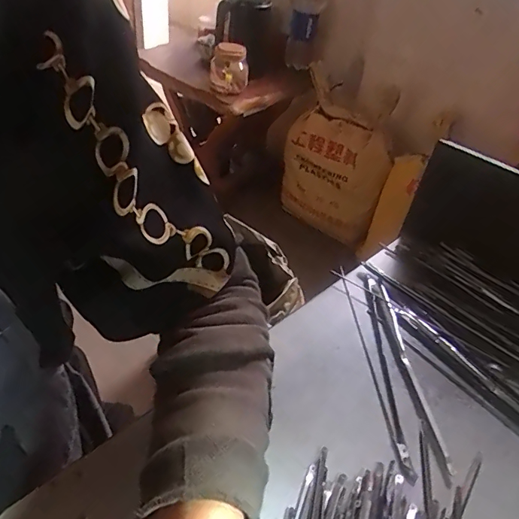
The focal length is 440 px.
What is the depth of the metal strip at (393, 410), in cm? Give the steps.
Opposite edges: (366, 275), (409, 482)
Real size ≈ 16.9 cm
Size in pixels = sqrt((409 - 366)^2 + (482 - 275)^2) = 211 px
Distance = focal length * real size / size in pixels = 440 * 16.9 / 211 = 35.2 cm
